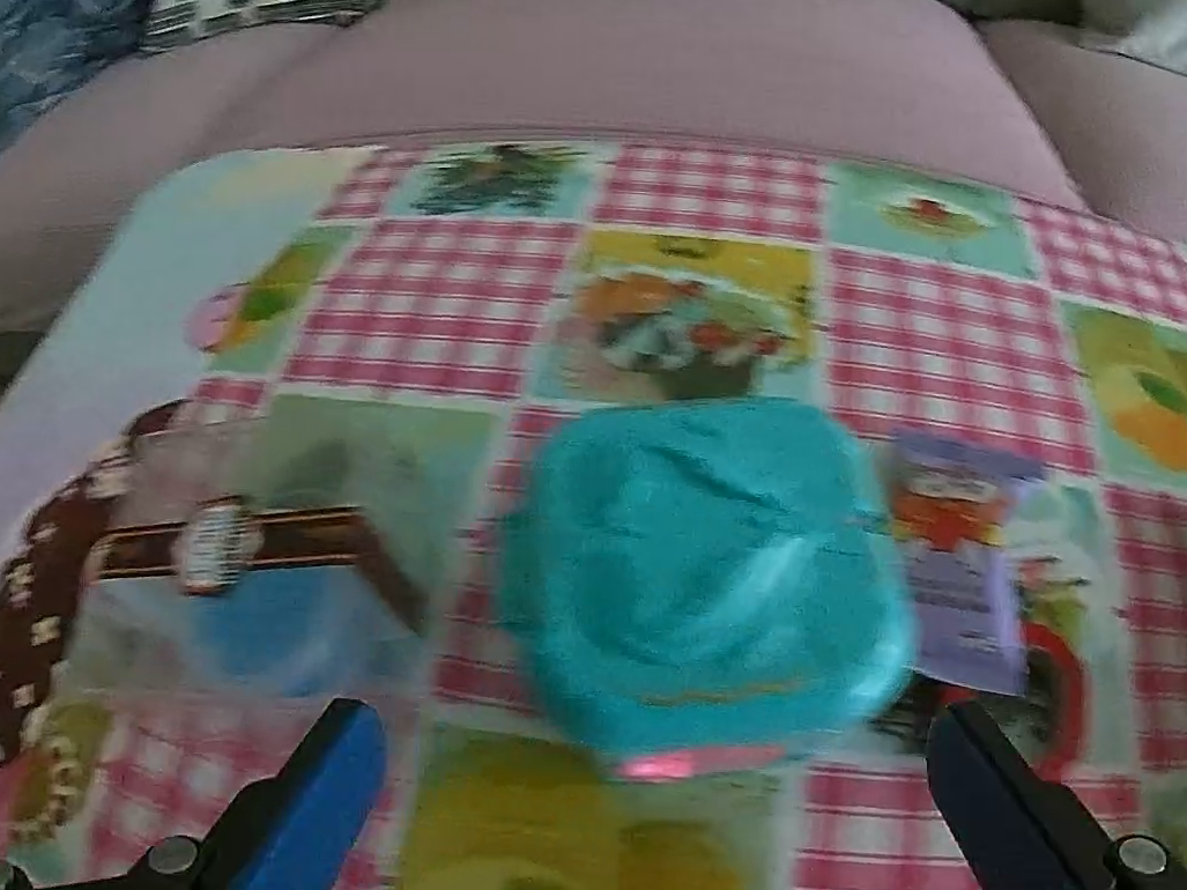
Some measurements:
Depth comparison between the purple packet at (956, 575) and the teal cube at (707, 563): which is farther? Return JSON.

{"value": "purple packet"}

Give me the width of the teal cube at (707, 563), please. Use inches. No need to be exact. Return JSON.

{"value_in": 3}

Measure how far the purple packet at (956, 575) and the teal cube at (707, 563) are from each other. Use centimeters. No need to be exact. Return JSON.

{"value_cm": 10}

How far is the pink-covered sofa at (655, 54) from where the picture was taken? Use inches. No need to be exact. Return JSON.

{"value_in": 19}

